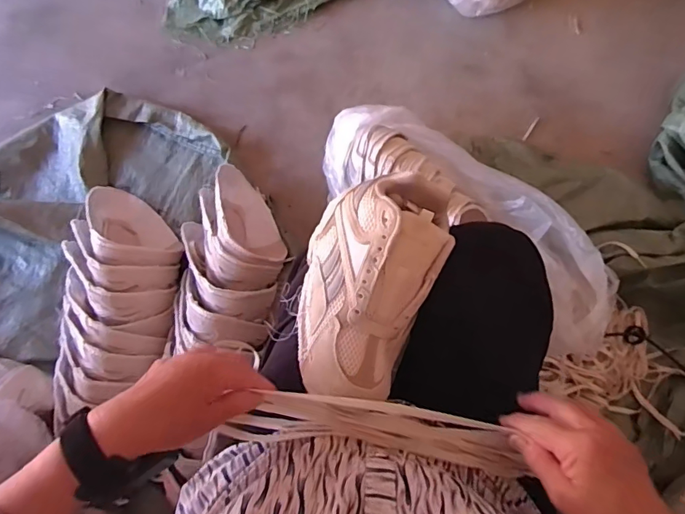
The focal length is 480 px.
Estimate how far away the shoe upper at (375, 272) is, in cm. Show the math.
Edge pixels: (413, 172), (316, 393)
Physical size ~ 22.8 cm
Size in pixels = sqrt((413 - 316)**2 + (393 - 172)**2) = 241 px
Distance from the camera = focal length * physical size / size in pixels = 480 * 22.8 / 241 = 45.4 cm
